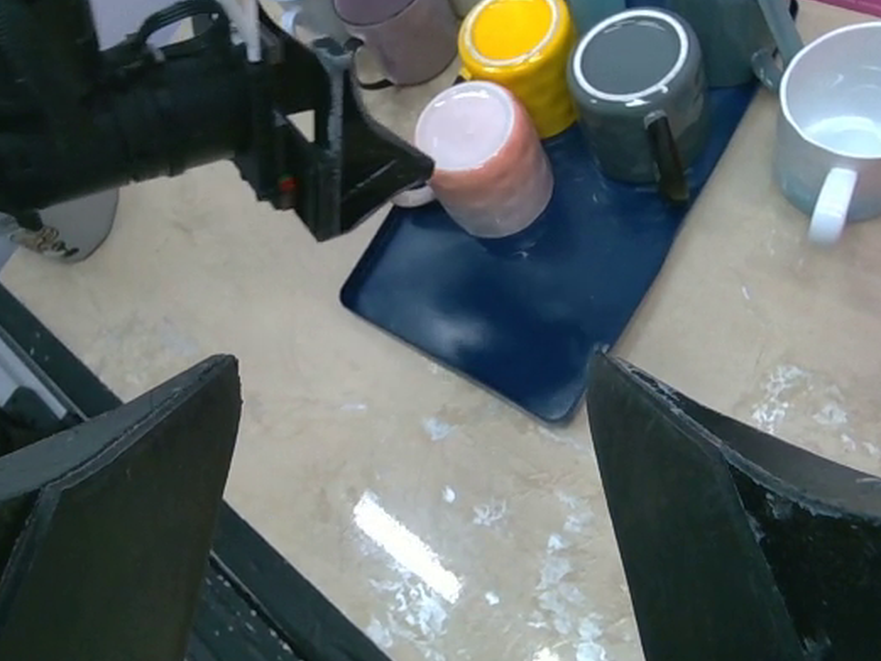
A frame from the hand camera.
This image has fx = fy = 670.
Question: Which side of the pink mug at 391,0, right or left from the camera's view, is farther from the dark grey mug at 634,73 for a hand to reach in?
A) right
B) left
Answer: B) left

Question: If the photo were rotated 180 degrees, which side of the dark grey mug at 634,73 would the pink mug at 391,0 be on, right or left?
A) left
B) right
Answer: B) right

